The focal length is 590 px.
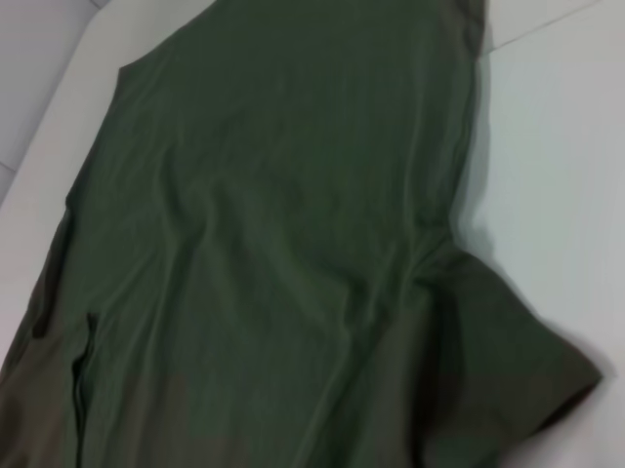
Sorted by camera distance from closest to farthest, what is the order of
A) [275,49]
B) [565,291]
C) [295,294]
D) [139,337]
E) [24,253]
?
1. [565,291]
2. [295,294]
3. [139,337]
4. [275,49]
5. [24,253]

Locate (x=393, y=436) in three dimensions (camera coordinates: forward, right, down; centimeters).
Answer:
(26.6, 3.4, 8.9)

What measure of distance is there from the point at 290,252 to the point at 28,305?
1.177 feet

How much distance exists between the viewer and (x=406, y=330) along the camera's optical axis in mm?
287

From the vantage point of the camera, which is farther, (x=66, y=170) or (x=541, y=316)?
(x=66, y=170)

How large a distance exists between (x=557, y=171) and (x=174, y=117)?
0.441 metres

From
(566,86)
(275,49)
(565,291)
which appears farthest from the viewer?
(275,49)

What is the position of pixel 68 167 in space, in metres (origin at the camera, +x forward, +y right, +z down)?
(0.787, -0.328, -0.092)

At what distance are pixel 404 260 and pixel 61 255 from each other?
459 mm

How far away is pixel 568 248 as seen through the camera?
26.0 centimetres

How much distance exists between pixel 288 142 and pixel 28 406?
312 millimetres

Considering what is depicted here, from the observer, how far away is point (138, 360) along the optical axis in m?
0.434

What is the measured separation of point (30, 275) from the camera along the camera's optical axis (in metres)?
0.688

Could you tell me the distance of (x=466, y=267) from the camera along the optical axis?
0.287 meters

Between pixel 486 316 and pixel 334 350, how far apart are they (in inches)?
3.29

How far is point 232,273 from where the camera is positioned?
408mm

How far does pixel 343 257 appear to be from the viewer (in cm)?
34.1

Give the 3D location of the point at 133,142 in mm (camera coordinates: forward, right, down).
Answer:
(667, -207, -106)

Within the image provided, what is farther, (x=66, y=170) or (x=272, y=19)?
(x=66, y=170)

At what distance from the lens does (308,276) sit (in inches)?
13.87

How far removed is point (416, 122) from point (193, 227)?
0.208 meters

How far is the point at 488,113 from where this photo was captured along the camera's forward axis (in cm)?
32.8

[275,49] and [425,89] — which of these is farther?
[275,49]
